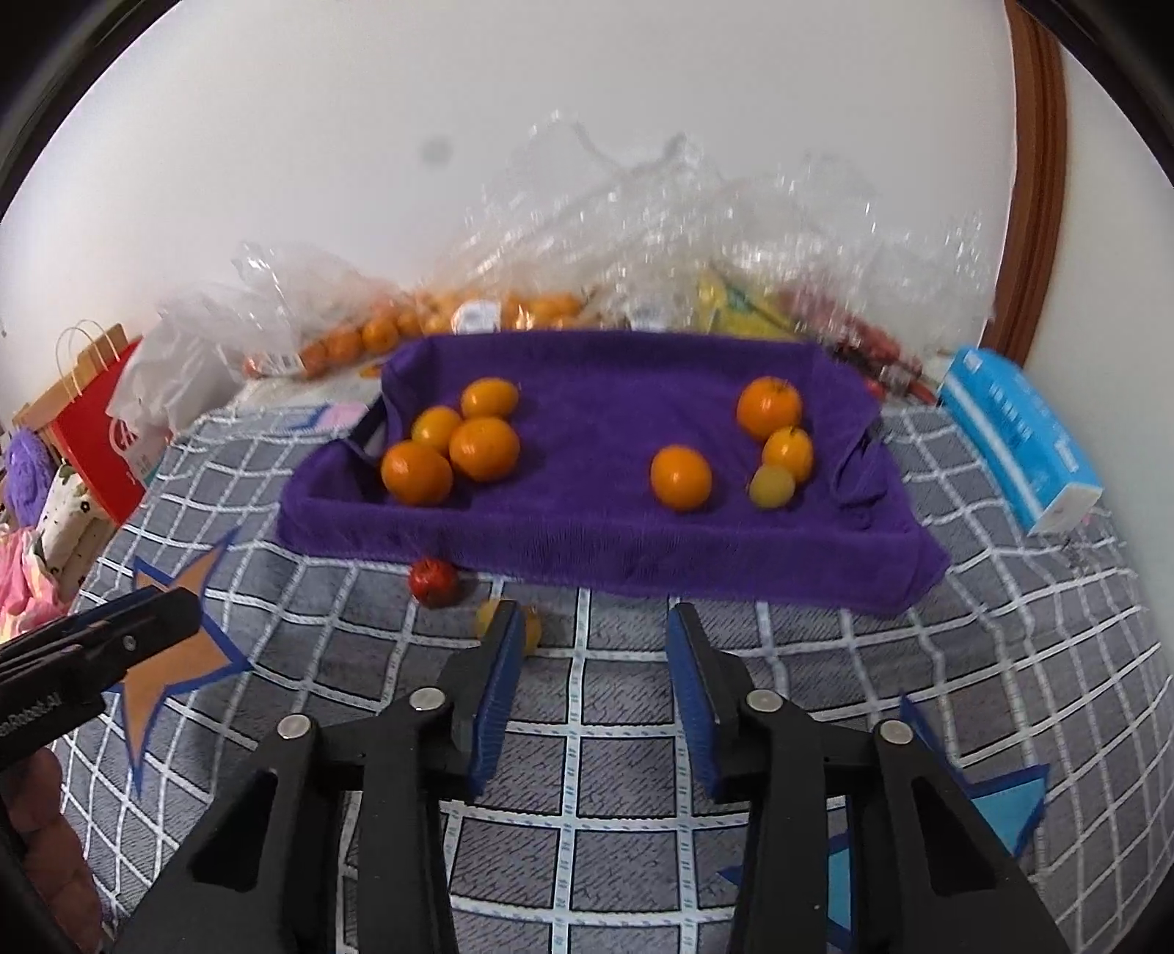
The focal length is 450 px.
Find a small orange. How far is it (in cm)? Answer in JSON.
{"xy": [682, 478], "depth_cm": 22.8}
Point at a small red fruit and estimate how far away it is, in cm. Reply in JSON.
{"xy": [434, 584], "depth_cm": 19.9}
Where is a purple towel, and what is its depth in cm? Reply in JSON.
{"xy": [650, 402], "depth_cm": 31.7}
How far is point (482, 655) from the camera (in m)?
0.090
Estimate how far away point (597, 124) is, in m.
0.336
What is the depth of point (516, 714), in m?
0.168
